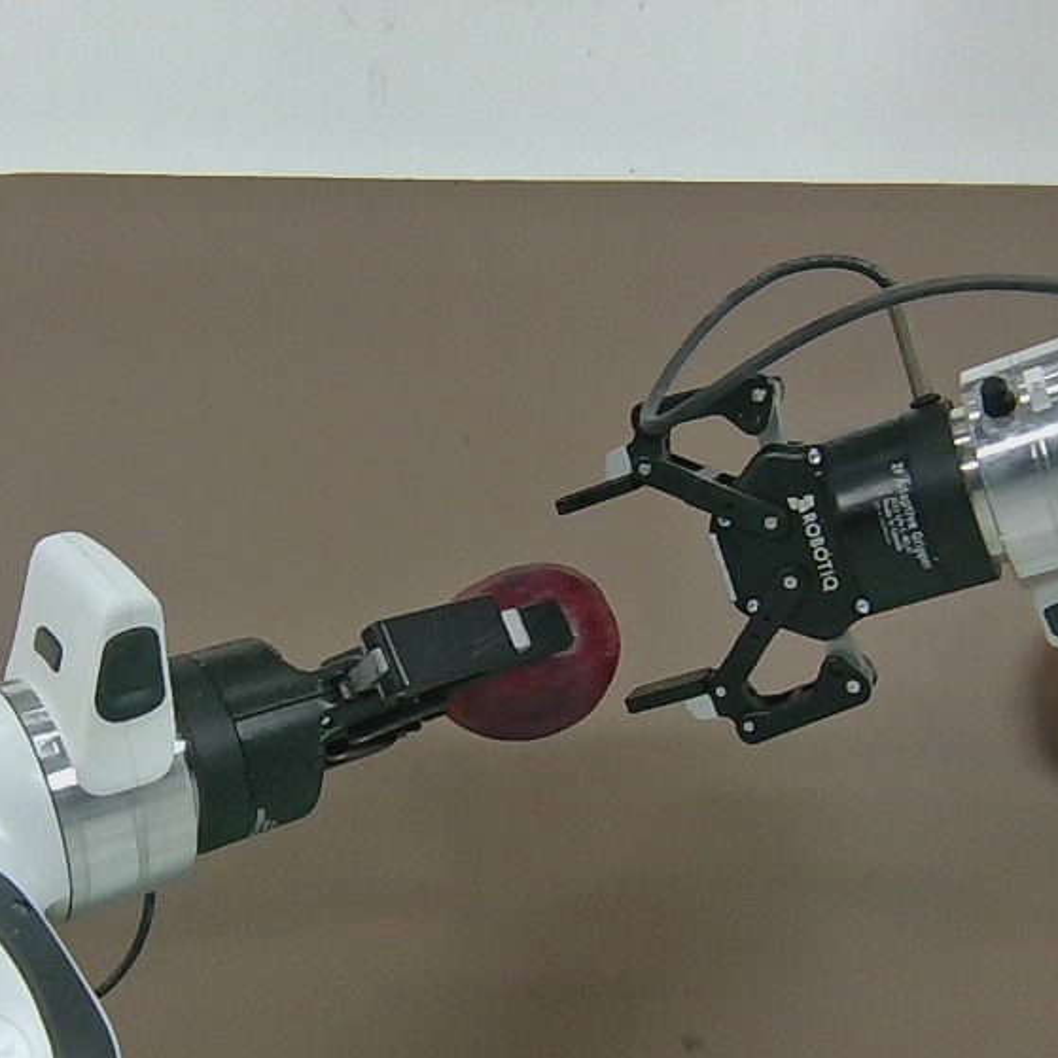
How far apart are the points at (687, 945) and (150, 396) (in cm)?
52.7
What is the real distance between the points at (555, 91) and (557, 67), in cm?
2.1
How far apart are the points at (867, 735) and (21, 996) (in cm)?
64.5
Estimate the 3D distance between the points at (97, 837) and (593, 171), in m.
0.69
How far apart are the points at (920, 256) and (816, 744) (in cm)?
36.0
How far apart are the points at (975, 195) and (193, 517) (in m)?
0.60
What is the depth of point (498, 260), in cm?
92.6
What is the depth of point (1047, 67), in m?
0.96
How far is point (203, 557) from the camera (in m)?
0.89
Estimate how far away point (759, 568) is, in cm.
54.2
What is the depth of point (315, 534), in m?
0.90
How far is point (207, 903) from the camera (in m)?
0.86
